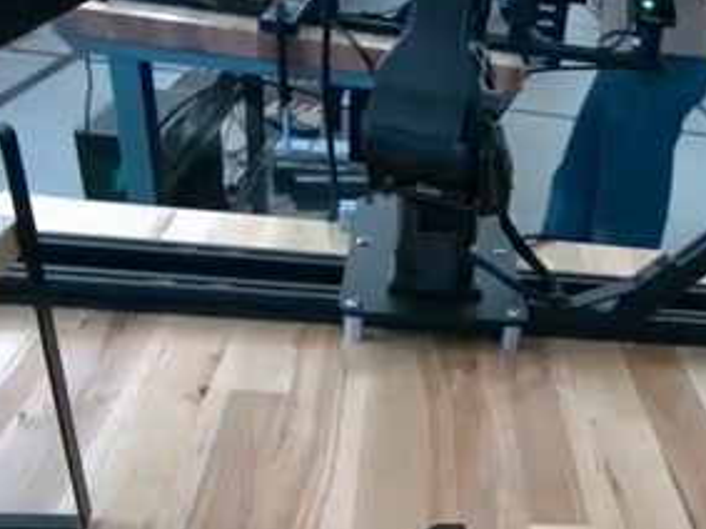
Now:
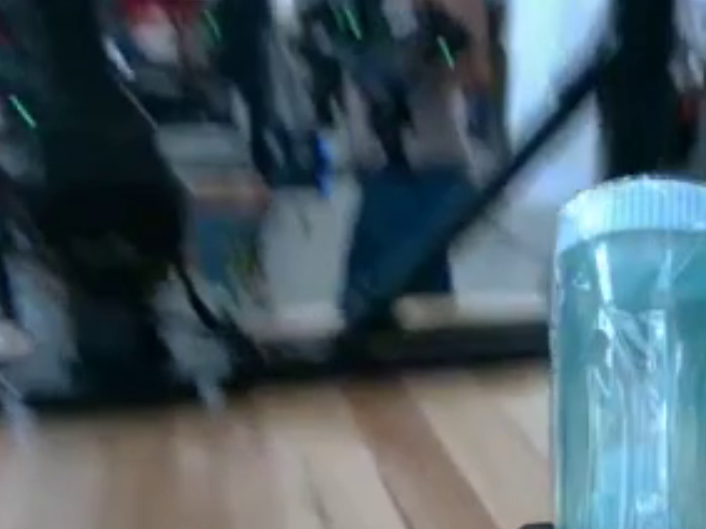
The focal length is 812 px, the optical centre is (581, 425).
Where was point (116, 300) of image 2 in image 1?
[447, 239]
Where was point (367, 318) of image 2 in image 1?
[656, 284]
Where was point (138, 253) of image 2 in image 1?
[475, 200]
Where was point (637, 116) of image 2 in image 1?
out of view
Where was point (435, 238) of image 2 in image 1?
out of view
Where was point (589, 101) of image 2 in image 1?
out of view
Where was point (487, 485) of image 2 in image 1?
out of view
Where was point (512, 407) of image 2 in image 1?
out of view
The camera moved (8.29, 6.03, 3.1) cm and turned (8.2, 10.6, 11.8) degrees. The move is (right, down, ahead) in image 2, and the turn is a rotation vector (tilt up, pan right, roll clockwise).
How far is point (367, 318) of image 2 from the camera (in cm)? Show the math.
Match in image 1: (656, 284)
Lens distortion: small
Corrected for the turn = (656, 284) rotated by (-8.2, -10.6, -11.8) degrees = (488, 404)
Shift in x = 488 − 367 = 121 px
Pixels from centre = 488 − 581 = -93 px
Depth = (focal length × move right − pixels from centre × move ahead) ÷ shift = (812 × 8.29 − (-93) × 3.1) ÷ 121 = (6731.48 − (-288.3)) ÷ 121 = 7019.78 ÷ 121 = 58.0 cm
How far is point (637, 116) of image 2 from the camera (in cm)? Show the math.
Match in image 1: out of view, so can't triangulate
Depth ≈ 58.4 cm
